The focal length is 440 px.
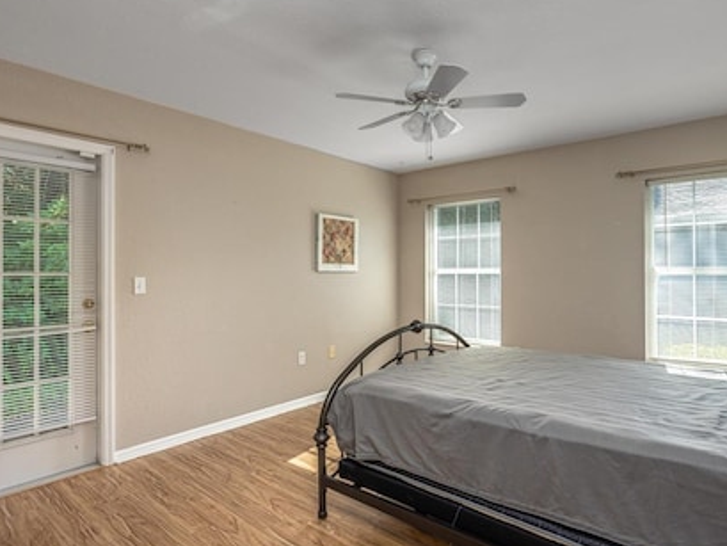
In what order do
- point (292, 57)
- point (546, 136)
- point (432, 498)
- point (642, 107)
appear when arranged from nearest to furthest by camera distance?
point (432, 498) → point (292, 57) → point (642, 107) → point (546, 136)

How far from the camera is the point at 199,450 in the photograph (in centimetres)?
339

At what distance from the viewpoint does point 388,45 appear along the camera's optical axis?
2.40m

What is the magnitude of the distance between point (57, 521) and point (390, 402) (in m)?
1.89

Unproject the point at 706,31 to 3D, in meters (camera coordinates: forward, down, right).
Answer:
(2.17, -1.26, 1.79)

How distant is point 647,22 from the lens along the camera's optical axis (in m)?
2.11

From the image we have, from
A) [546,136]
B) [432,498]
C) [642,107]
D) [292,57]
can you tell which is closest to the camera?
[432,498]

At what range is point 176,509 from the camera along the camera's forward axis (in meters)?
2.58

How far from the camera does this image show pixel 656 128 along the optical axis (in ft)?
11.8

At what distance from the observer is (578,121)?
11.6 feet

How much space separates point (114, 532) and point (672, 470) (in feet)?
8.38

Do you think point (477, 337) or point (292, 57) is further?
point (477, 337)

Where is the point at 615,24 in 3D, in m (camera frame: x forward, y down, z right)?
(2.13, -1.26, 1.28)

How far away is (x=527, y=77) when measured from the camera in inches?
108

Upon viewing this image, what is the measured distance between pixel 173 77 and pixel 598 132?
3.40 m

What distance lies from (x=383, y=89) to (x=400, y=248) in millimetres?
2711

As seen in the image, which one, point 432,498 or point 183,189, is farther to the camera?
point 183,189

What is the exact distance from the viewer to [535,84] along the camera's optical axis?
2.86 meters

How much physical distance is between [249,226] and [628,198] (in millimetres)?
3359

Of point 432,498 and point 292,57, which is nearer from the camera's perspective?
point 432,498

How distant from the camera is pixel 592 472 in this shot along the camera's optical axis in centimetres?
153

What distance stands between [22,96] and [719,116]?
489 centimetres

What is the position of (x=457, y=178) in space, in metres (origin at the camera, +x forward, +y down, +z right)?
(4.94, -1.07, 1.09)
